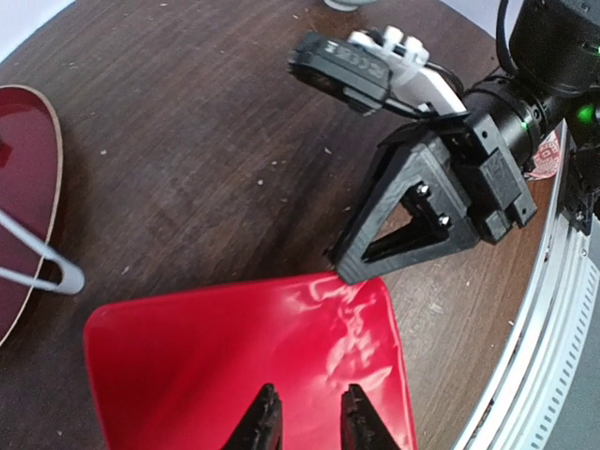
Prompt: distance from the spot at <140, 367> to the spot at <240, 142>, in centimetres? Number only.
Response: 19.5

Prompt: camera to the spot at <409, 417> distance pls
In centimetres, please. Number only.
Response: 16.0

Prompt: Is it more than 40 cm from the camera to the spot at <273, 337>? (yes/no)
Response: No

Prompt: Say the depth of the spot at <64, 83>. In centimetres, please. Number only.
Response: 25.2

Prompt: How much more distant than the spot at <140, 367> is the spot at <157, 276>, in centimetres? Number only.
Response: 7.9

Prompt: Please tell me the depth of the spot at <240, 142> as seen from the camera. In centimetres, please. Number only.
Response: 26.2

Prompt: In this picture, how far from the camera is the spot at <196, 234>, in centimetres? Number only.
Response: 23.6

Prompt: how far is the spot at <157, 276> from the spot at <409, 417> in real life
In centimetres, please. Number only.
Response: 20.2

